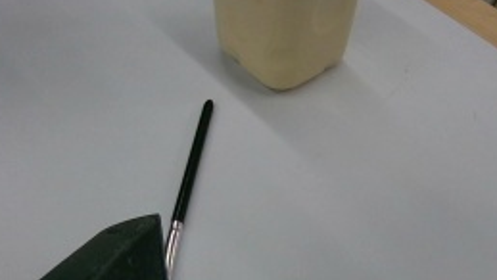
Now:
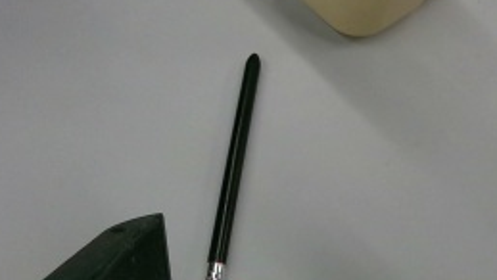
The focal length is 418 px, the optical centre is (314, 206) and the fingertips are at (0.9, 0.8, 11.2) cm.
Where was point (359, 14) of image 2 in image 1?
[283, 73]
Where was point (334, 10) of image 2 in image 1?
[265, 71]
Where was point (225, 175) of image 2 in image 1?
[181, 187]
